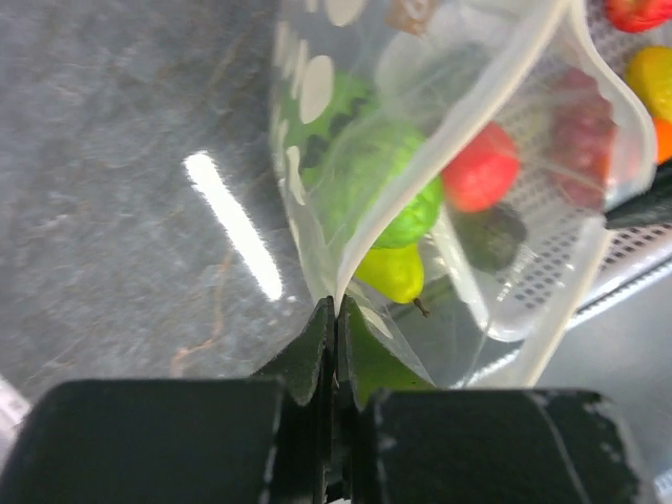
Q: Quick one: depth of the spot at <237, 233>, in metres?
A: The camera is 0.384m from the spot at <237, 233>.
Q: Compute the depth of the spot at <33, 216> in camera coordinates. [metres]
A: Roughly 0.345m.
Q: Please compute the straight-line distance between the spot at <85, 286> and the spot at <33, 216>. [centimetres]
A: roughly 7.2cm
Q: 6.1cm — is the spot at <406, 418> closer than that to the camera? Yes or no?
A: Yes.
